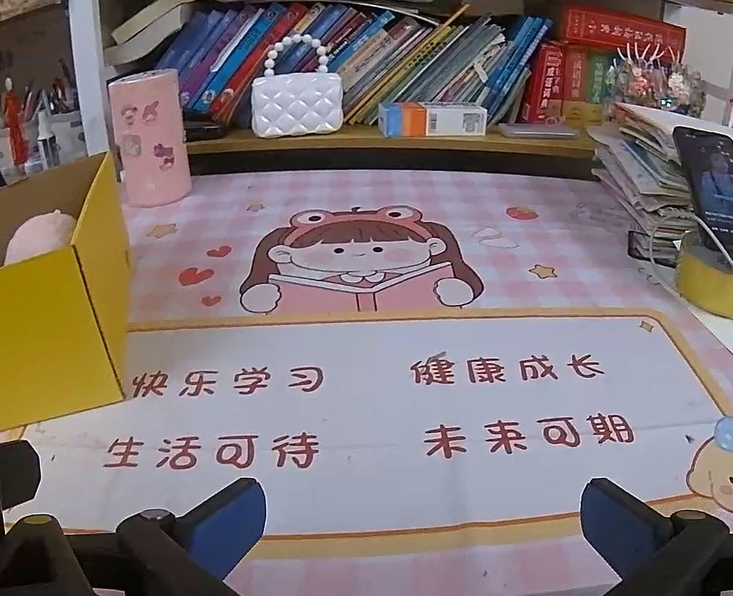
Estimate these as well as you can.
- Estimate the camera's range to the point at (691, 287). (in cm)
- 43.3 cm
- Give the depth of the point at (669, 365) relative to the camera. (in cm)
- 36.3 cm
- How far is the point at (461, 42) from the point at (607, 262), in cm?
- 40.9 cm
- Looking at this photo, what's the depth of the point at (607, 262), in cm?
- 50.1 cm
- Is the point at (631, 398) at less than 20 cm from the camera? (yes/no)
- no
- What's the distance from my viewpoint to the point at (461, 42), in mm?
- 710 mm
